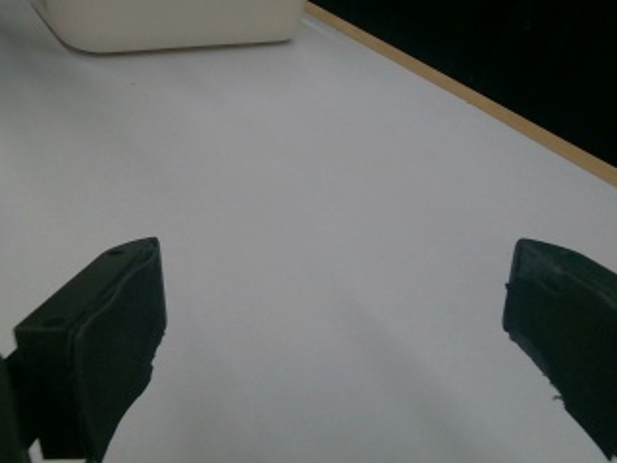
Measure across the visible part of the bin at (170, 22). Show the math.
Actual size ≈ 23.2 cm
Opposite edges: (49, 27), (297, 27)
Size in the image = 297 - 49 = 248 px
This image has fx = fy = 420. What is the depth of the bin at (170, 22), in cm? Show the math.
Depth = focal length × actual size / size in the image = 420 × 23.2 / 248 = 39.3 cm
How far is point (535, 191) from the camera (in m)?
0.32
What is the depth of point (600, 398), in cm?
7.2
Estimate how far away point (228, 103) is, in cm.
33.3
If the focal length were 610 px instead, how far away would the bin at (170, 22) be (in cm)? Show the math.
Depth = focal length × actual size / size in the image = 610 × 23.2 / 248 = 57.1 cm
